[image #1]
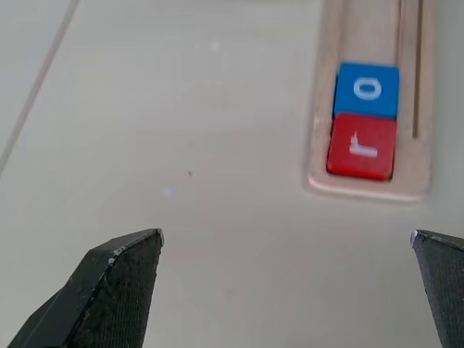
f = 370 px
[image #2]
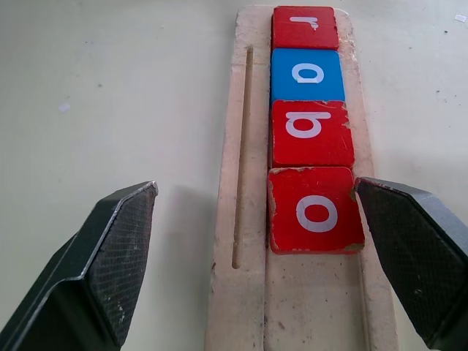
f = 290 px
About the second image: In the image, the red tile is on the right.
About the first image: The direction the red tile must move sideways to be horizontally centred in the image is left.
